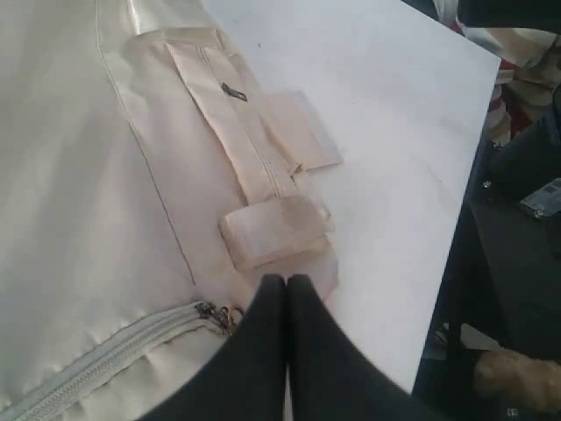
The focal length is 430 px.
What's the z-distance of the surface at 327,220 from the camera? approximately 0.444 meters
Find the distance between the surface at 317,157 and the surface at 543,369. approximately 0.321 meters
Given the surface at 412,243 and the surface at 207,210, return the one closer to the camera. the surface at 207,210
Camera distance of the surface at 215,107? approximately 0.420 meters
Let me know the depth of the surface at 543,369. approximately 0.449 meters
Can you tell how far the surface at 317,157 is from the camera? approximately 0.480 meters
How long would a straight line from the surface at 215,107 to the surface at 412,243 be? approximately 0.247 meters
